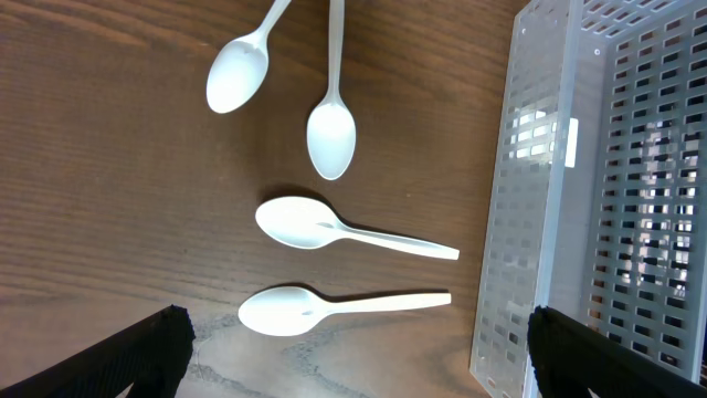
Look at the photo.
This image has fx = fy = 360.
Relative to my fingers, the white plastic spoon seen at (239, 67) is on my left.
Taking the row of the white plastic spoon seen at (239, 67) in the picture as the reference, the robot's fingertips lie below it.
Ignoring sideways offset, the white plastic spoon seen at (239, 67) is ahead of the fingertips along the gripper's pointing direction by 21 cm.
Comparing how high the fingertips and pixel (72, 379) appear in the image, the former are higher.
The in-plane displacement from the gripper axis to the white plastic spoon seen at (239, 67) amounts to 9 cm left and 4 cm up.
